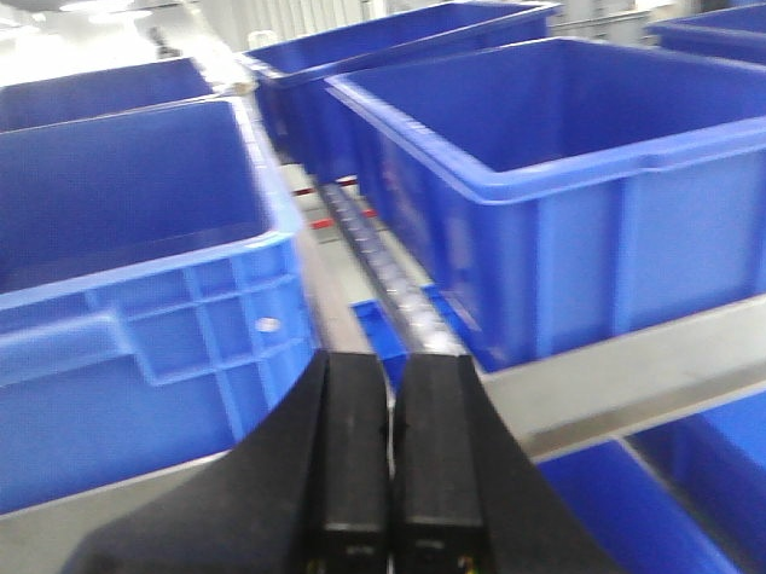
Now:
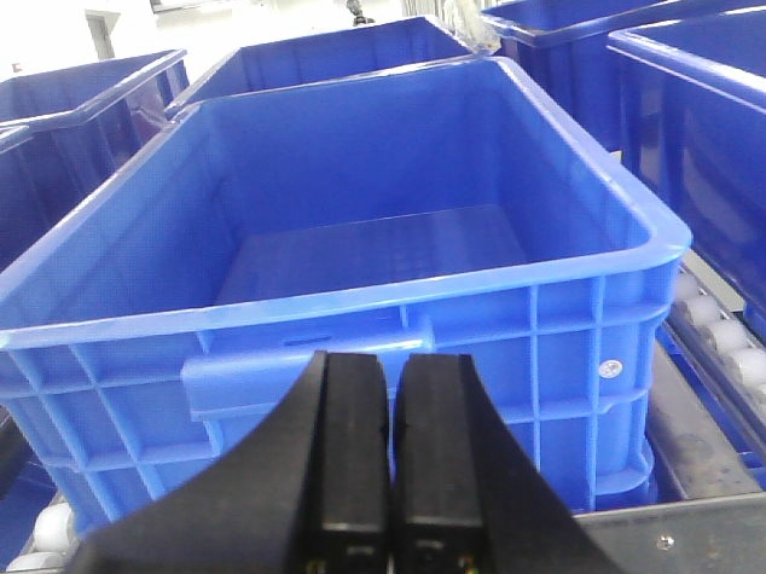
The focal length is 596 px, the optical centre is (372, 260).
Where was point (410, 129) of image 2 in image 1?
[165, 160]
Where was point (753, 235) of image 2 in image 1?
[419, 228]
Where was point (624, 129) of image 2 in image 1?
[353, 154]
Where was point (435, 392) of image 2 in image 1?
on the gripper
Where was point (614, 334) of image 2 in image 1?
[262, 298]
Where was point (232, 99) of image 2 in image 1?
out of view
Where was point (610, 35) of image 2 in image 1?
[327, 79]
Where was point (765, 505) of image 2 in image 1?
hidden
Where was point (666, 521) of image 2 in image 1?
hidden
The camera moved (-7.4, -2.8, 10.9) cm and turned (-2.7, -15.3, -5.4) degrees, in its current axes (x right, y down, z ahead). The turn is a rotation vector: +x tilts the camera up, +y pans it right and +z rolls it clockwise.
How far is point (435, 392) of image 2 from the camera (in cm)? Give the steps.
Same point in image 1: it moves with the camera, so can't triangulate
Depth by eye ≈ 10.5 cm
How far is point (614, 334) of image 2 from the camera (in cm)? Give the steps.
Same point in image 1: (262, 298)
Lens distortion: small
With the camera's turn undone = (262, 298) rotated by (2.7, 15.3, 5.4) degrees = (421, 267)
Shift in x = 421 − 614 = -193 px
Pixels from centre = 421 − 372 = 49 px
Depth = (focal length × move right − pixels from centre × move ahead) ÷ shift = (596 × (-7.4) − 49 × 10.9) ÷ (-193) = (-4410.4 − 534.1) ÷ (-193) = -4944.5 ÷ (-193) = 25.6 cm
